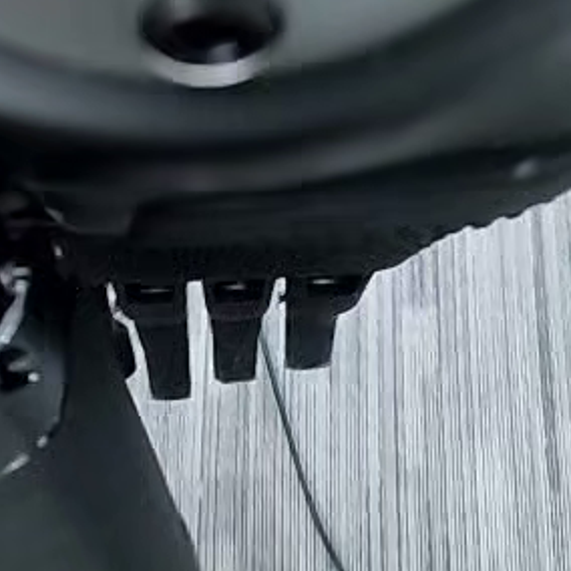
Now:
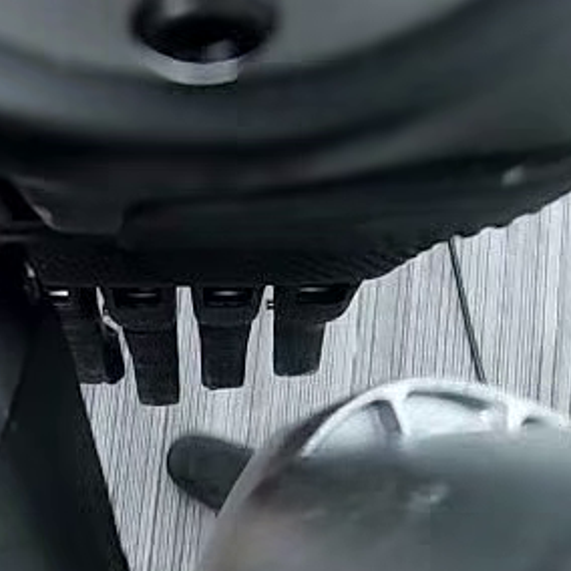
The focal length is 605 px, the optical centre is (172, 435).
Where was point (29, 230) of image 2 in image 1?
on the gripper
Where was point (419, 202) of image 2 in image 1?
on the gripper
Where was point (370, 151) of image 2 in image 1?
on the gripper
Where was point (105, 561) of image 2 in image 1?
on the gripper
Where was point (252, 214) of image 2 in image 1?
on the gripper
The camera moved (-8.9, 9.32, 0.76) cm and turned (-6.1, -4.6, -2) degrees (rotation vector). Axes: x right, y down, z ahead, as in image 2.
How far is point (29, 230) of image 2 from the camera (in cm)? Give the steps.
Match in image 1: it moves with the camera, so can't triangulate
Depth ≈ 6.2 cm
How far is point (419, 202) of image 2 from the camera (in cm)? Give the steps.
Match in image 1: it moves with the camera, so can't triangulate
Depth ≈ 6.1 cm
